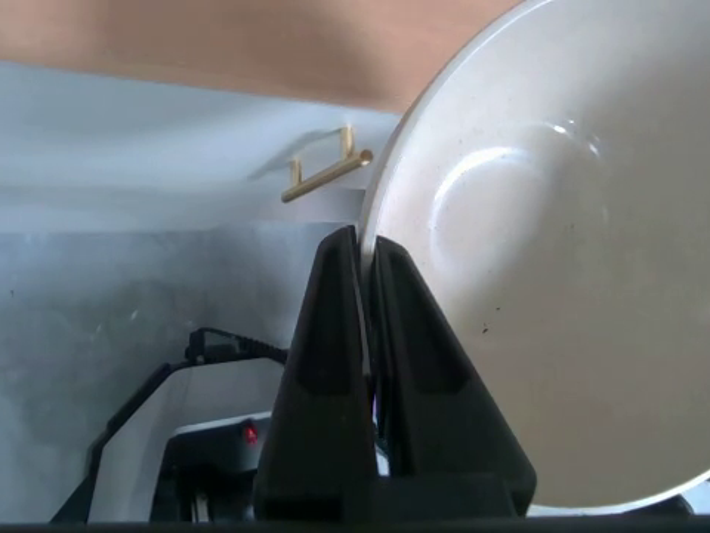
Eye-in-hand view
From the look of it, the point at (296,247) is one hundred centimetres from the camera.
From the look of it, the point at (230,499) is seventy-four centimetres from the camera.
From the look of it, the point at (92,401) is eighty-two centimetres from the camera.
From the look of it, the point at (182,335) is ninety centimetres from the camera.
From the look of it, the point at (150,401) is eighty-one centimetres from the camera.
